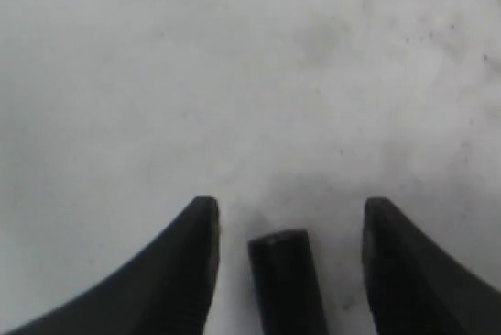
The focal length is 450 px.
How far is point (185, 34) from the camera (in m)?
0.159
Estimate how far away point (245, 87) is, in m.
0.152
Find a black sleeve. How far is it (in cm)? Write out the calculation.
Position in the image: (288, 287)
Edge pixels: (255, 299), (318, 286)
Apparent span = √((318 − 255)² + (299 − 286)²) = 64 px
Physical span ≈ 1.9 cm
Depth = focal length × physical span ÷ apparent span = 450 × 1.9 ÷ 64 = 13.4 cm
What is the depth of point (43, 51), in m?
0.165
